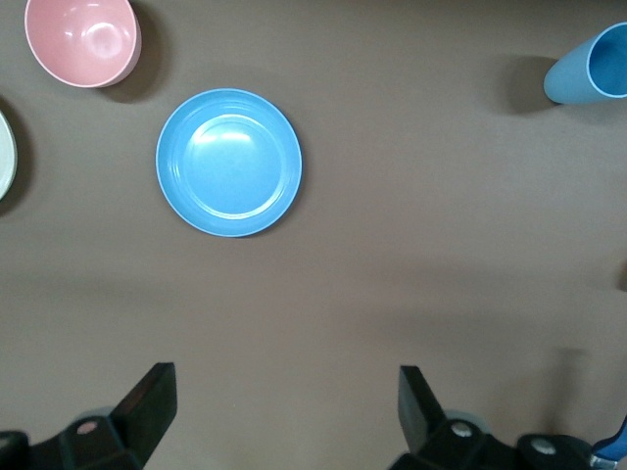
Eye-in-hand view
how far away is the spot at (463, 74) from the camera in this shot
Use millimeters. No need to be exact. Return JSON.
Answer:
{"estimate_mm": 512}
How long would a straight line from the spot at (357, 157) to the spot at (335, 65) be, in millimeters? No need to be exact. Return JSON.
Answer:
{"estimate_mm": 127}
Which is further into the scene, the spot at (335, 65) or the spot at (90, 393)? Return JSON.
Answer:
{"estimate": "spot at (90, 393)"}
Tell me how far into the scene the spot at (320, 60) sits, measured from the camera. Use millimeters. No need to be exact. Return JSON.
Answer:
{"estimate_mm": 512}
The spot at (357, 157) closer than 400 mm to the lens? Return JSON.
Answer:
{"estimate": false}
